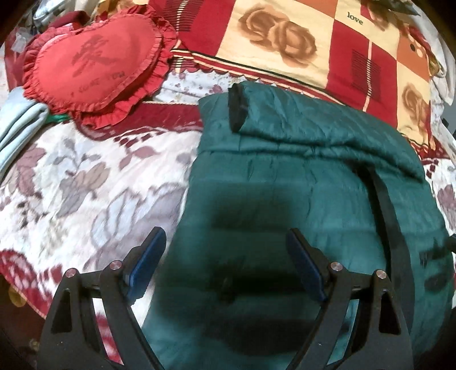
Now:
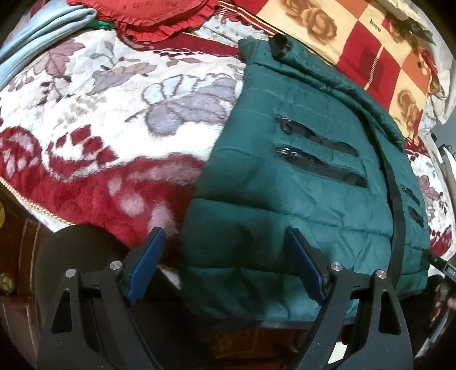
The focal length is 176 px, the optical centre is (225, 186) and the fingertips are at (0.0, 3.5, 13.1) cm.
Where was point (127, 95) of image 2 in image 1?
[81, 230]
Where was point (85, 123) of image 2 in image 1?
[57, 262]
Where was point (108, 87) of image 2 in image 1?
[69, 213]
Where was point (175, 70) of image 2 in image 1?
[122, 180]
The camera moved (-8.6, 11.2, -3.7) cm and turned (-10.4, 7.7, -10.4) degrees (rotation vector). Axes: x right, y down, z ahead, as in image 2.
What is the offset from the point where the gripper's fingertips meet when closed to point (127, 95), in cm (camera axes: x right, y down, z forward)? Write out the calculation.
Same point in image 1: (81, 230)
Lens distortion: too large to triangulate
Depth ~ 18.2 cm
Right of the camera ~ -12.9 cm
Down from the camera ~ -12.0 cm
Offset = (right, down, depth) - fingertips = (-12.9, -12.0, 18.2) - (0.0, 3.5, 13.1) = (-12.9, -15.5, 5.1) cm
If I closed now, would that point be between the fingertips? no
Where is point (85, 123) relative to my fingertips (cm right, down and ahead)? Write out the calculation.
Same point in image 1: (57, 262)
Lens distortion: too large to triangulate
Depth ~ 15.3 cm
Right of the camera ~ -17.1 cm
Down from the camera ~ -7.7 cm
Offset = (right, down, depth) - fingertips = (-17.1, -7.7, 15.3) - (0.0, 3.5, 13.1) = (-17.1, -11.2, 2.2) cm
If I closed now, would that point be between the fingertips? no
